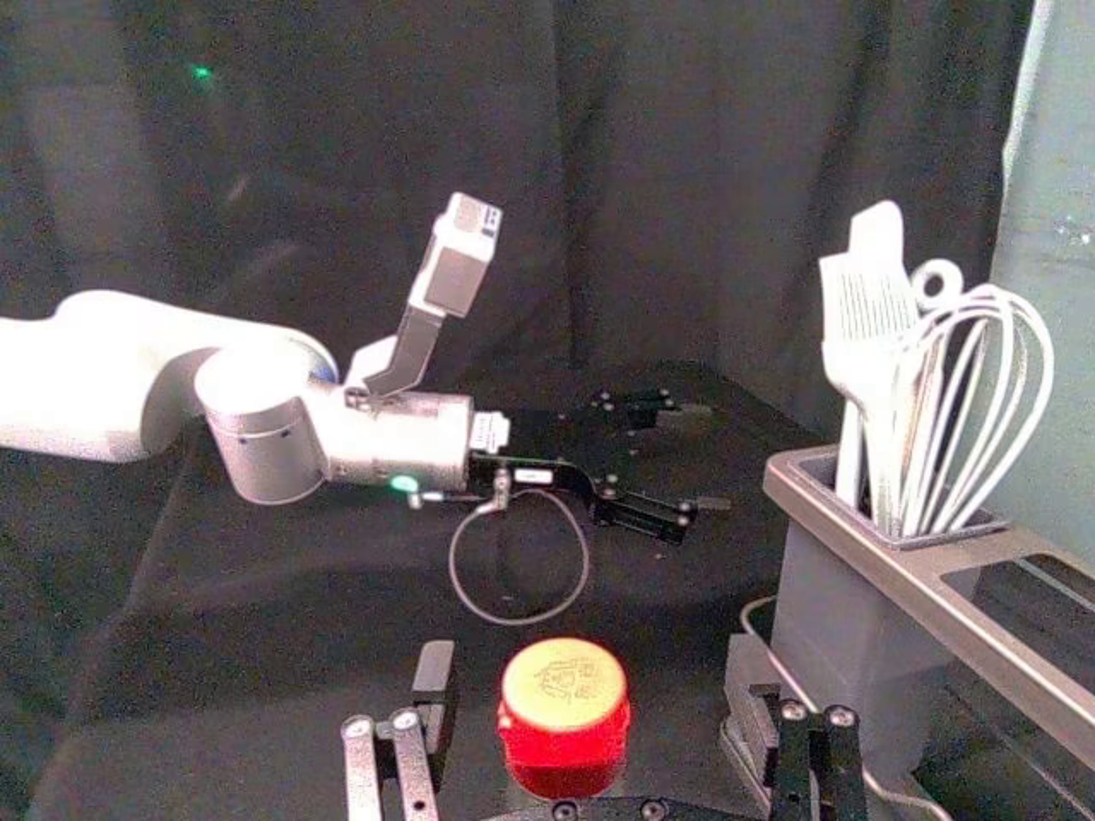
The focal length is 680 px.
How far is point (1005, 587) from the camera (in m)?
0.216
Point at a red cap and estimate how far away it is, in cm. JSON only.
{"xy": [565, 714], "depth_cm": 14.7}
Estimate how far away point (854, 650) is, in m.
0.250
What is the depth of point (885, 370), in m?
0.231
